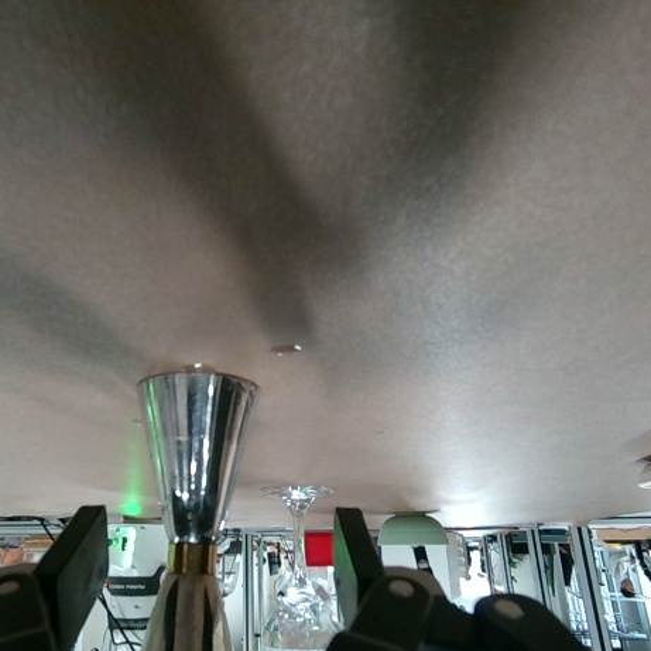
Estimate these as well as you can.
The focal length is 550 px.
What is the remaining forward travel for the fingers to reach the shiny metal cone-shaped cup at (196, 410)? About 0.2 in
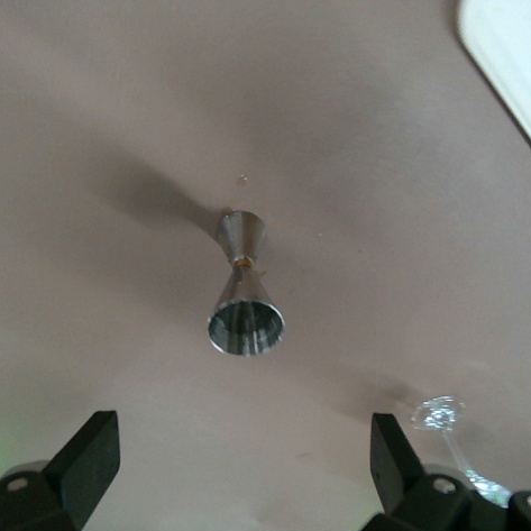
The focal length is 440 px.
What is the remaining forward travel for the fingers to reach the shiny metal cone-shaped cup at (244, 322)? About 4.8 in
